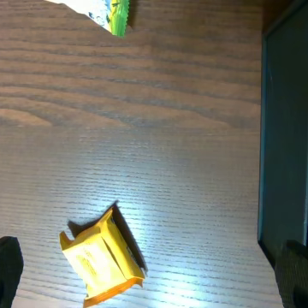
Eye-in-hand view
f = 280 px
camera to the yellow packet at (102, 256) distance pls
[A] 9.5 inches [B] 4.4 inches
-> [A] 9.5 inches
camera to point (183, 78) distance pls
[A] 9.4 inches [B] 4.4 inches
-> [A] 9.4 inches
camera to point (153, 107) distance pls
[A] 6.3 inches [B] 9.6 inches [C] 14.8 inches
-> [B] 9.6 inches
